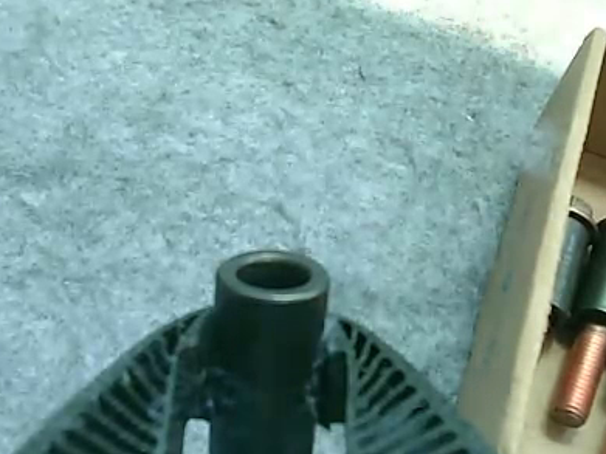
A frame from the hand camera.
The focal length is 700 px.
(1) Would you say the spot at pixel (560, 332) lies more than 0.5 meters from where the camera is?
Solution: no
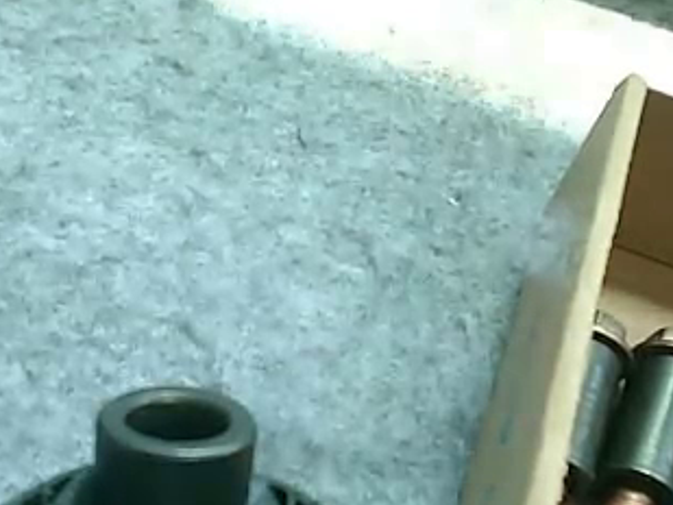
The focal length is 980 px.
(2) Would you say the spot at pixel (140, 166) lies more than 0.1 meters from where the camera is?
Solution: yes
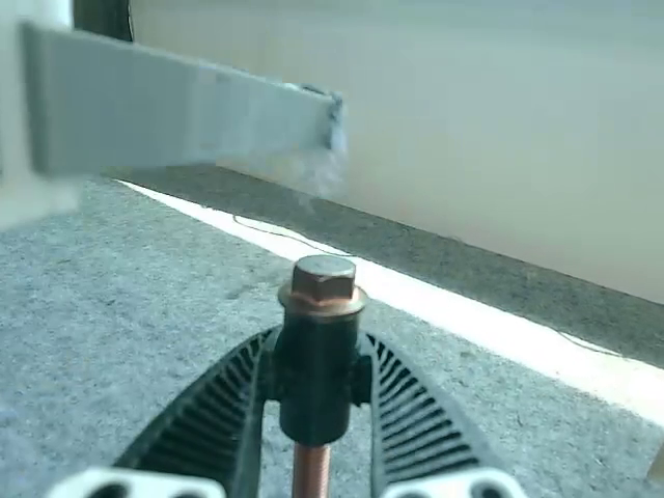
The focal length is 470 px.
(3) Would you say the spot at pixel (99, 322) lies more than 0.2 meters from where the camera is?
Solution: yes
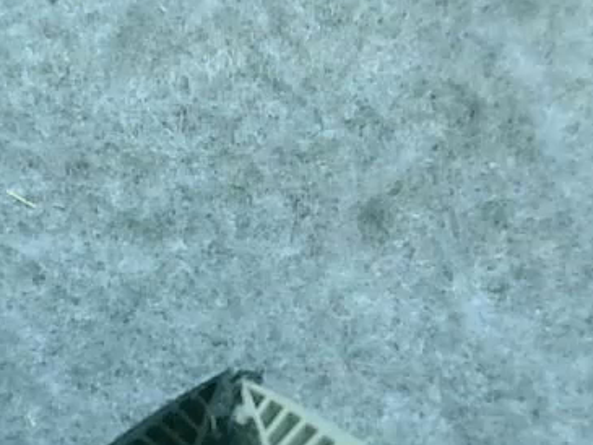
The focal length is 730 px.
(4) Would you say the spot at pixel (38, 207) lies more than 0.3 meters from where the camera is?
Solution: no
